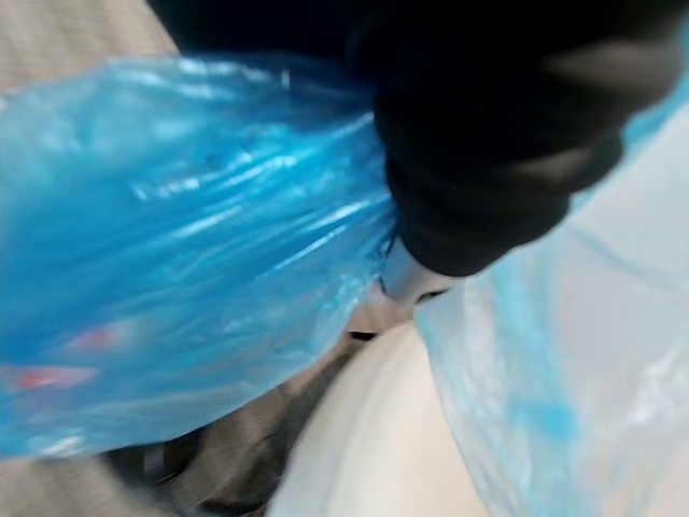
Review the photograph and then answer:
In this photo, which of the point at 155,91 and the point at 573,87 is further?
the point at 155,91

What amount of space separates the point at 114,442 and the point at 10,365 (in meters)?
0.069

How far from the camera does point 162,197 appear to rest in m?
0.089

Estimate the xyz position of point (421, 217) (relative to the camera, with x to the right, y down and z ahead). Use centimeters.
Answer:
(1.6, -1.2, 7.8)

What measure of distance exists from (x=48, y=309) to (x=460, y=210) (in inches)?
4.38

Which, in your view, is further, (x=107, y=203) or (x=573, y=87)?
(x=107, y=203)

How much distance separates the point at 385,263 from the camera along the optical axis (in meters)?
0.101

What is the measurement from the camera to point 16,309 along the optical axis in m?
0.088

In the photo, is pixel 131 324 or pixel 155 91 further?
pixel 131 324

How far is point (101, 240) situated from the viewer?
0.290 feet

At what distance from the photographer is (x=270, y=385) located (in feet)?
0.392

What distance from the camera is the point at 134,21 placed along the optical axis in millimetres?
714

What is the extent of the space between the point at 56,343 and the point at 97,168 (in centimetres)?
5.1

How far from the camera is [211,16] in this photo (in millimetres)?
59

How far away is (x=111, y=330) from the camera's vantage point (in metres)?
0.094

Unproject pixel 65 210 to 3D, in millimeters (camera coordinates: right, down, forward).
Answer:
(-78, -15, 88)

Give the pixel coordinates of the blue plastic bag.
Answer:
(183, 270)

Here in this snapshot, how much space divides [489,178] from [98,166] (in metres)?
0.094
